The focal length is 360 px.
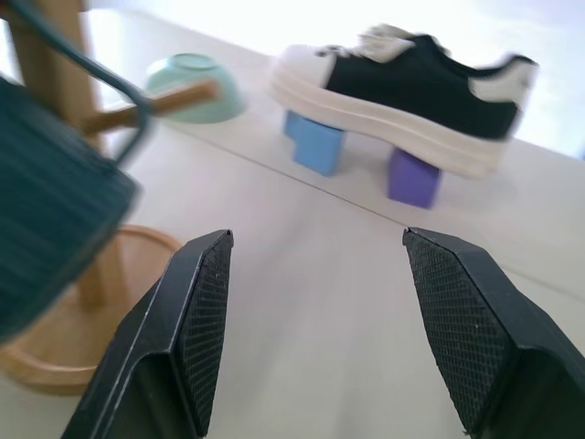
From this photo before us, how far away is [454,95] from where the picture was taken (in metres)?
0.286

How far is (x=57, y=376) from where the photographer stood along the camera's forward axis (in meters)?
0.179

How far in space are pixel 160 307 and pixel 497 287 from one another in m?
0.062

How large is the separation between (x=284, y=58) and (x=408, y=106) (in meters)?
0.128

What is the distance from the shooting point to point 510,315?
61mm

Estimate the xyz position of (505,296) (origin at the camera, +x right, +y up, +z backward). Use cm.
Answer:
(4.0, -1.4, -6.5)

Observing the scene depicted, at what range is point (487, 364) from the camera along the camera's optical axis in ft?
0.206

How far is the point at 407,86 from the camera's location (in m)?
0.292

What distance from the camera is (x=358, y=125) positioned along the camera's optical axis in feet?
1.044

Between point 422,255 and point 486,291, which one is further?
point 422,255

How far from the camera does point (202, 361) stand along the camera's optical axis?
69 millimetres

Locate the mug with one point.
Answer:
[45,242]

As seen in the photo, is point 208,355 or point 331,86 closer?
point 208,355

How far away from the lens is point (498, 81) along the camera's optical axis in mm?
294

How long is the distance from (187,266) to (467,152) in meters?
0.297

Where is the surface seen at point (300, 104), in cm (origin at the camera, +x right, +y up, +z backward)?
(1.2, 10.6, -33.5)

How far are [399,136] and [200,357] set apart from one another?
11.17 inches

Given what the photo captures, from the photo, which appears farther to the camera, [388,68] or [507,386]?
[388,68]
